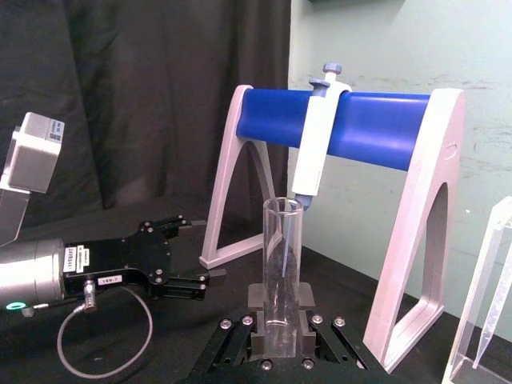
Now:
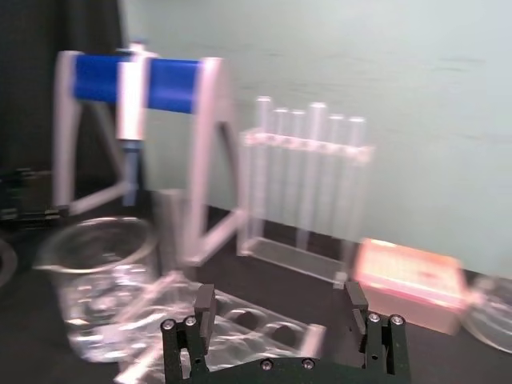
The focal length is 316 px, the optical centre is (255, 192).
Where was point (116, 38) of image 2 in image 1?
[279, 73]
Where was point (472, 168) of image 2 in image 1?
out of view
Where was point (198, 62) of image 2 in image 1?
[420, 97]
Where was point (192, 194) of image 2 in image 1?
[386, 283]
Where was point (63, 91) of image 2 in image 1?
[230, 129]
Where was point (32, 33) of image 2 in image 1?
[206, 71]
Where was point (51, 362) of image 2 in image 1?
out of view
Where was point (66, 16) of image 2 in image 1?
[237, 54]
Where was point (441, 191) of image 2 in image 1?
out of view
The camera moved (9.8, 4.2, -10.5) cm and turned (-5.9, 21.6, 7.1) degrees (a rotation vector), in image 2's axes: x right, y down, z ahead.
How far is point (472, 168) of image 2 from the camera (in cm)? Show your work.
Match in image 1: out of view, so can't triangulate
Depth by eye ≈ 67.5 cm
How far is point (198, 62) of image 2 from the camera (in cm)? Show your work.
Match in image 1: (420, 97)
Lens distortion: small
Without the rotation = (420, 97) rotated by (5.9, -21.6, -7.1) degrees = (278, 61)
Parallax in x = 278 - 198 = 80 px
Pixels from centre = 278 - 255 = 23 px
Depth = (focal length × move right - pixels from centre × move ahead) / parallax = (316 × 9.8 - 23 × (-10.5)) / 80 = (3096.8 - (-241.5)) / 80 = 3338.3 / 80 = 41.7 cm
